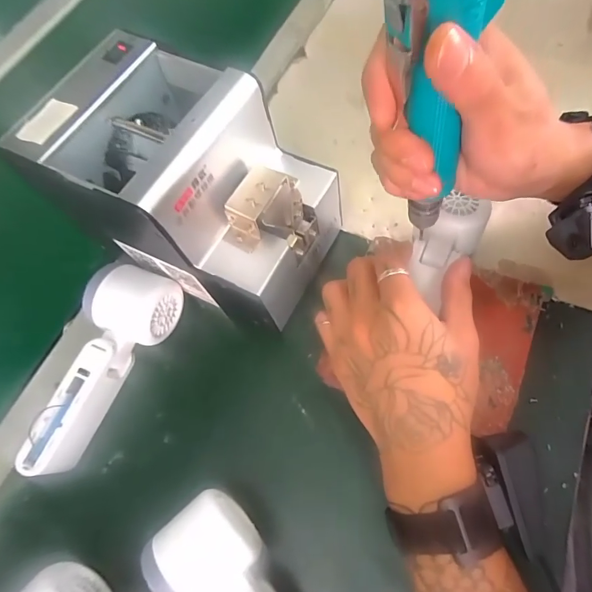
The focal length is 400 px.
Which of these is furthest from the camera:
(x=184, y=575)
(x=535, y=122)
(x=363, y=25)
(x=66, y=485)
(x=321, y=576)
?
(x=363, y=25)

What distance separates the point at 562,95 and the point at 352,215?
0.967 feet

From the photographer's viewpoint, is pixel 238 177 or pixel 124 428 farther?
pixel 124 428

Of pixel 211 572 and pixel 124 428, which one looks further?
pixel 124 428

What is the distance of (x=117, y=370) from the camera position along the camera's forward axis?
13.64 inches

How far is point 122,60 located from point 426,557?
373 mm

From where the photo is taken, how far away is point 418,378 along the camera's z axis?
0.738 ft

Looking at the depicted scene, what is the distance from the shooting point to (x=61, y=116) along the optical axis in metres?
0.289

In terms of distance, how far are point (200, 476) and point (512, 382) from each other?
0.246 m

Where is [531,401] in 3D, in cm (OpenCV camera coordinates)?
(19.0, 8.5, 29.2)

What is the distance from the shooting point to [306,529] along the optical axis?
0.941ft

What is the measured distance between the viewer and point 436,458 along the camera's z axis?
21.5cm

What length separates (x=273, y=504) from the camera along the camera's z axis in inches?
11.75

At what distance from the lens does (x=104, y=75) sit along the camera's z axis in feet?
0.991

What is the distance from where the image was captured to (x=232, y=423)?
1.100 ft

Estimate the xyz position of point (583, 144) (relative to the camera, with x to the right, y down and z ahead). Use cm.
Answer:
(17.6, -9.2, 22.4)

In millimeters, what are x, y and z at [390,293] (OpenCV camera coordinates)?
(60, -1, 240)

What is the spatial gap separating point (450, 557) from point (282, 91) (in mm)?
474

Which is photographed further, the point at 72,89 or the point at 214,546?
the point at 72,89

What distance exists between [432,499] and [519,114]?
0.207 meters

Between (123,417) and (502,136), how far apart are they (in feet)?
1.122

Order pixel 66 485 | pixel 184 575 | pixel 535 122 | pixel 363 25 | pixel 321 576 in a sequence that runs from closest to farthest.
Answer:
pixel 535 122 < pixel 184 575 < pixel 321 576 < pixel 66 485 < pixel 363 25

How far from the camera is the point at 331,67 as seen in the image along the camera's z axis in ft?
1.560
